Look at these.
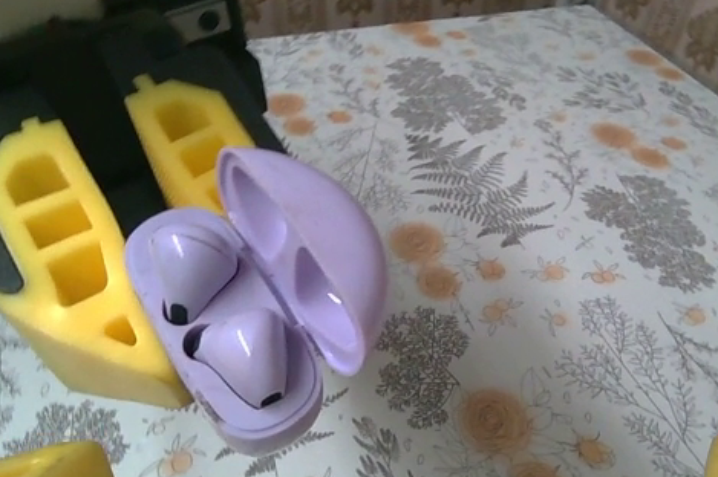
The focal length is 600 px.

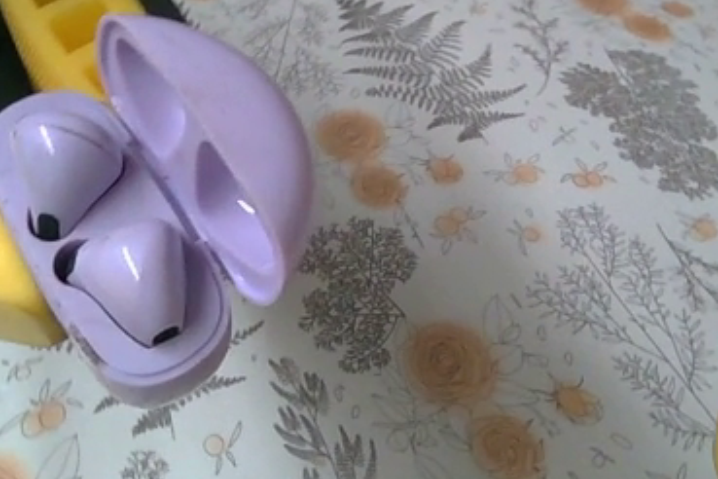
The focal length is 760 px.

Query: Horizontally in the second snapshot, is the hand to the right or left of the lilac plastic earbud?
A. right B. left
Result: A.
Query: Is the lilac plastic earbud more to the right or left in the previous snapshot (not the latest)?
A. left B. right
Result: A.
